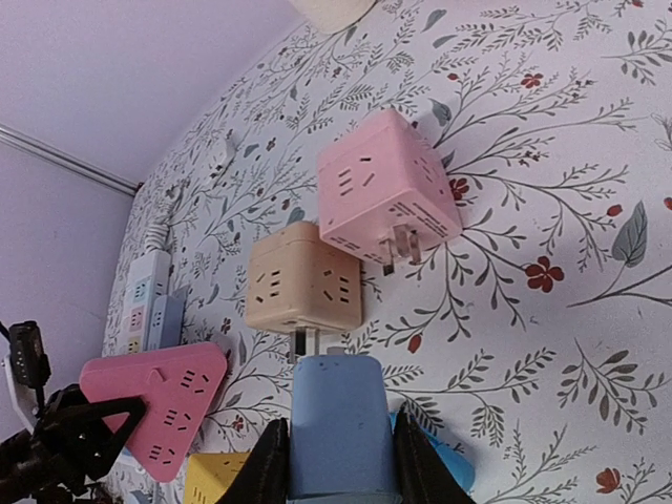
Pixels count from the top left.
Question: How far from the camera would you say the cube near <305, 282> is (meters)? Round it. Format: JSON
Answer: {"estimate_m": 0.19}

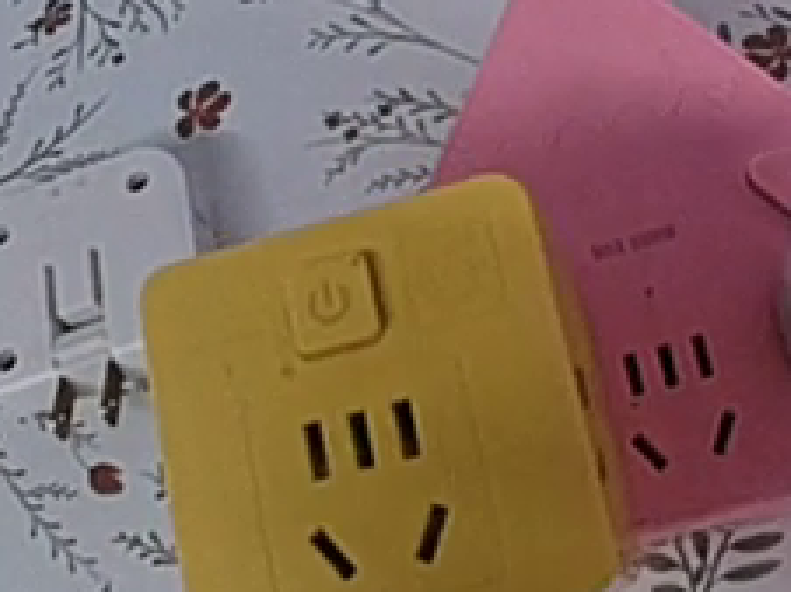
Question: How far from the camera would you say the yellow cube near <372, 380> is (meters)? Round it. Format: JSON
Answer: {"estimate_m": 0.16}

